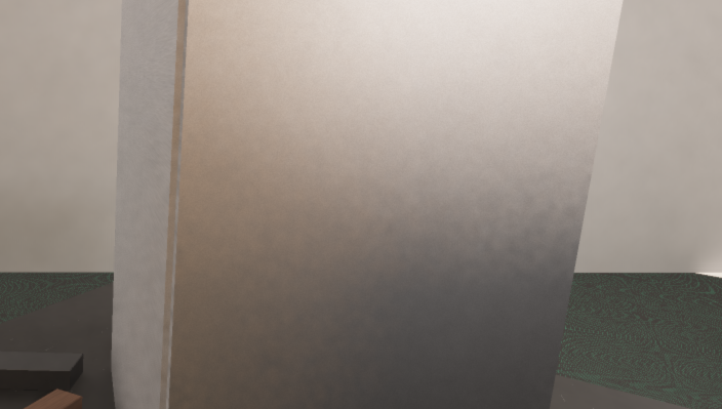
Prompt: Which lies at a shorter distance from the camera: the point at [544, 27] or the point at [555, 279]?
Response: The point at [544, 27].

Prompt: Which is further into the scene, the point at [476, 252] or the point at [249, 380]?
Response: The point at [476, 252].

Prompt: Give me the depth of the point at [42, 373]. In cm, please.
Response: 64 centimetres.

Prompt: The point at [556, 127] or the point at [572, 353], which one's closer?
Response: The point at [556, 127].

